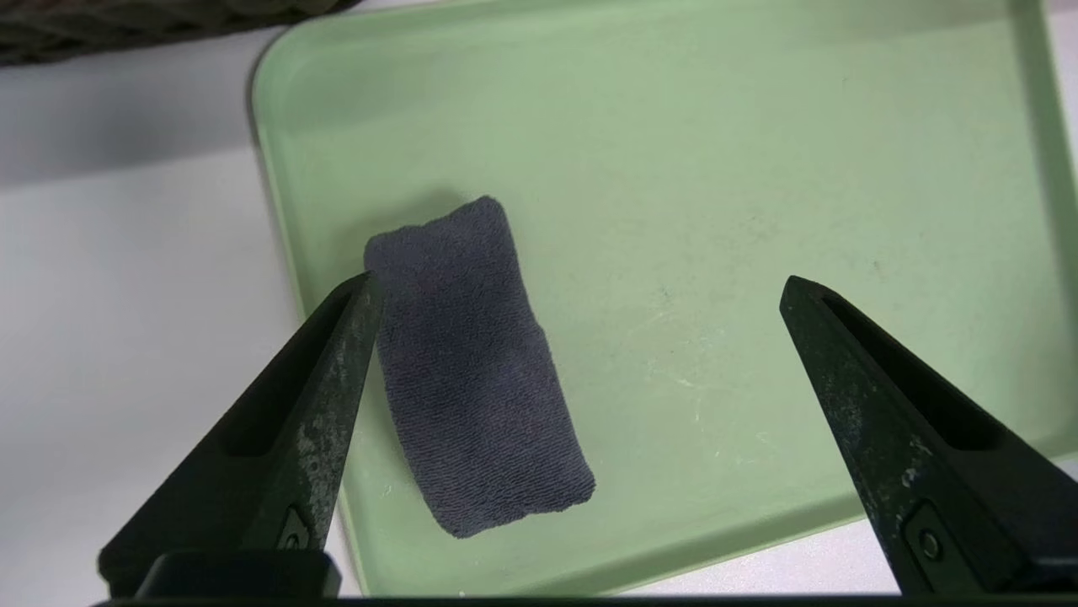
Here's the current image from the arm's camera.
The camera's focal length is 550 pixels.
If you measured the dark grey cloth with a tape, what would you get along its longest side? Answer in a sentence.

The estimated length of the dark grey cloth is 0.115 m.

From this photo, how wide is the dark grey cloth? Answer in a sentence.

In reality, the dark grey cloth is 0.064 m wide.

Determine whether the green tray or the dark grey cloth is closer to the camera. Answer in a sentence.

In the depth comparison of the green tray and the dark grey cloth, the closer one is the dark grey cloth.

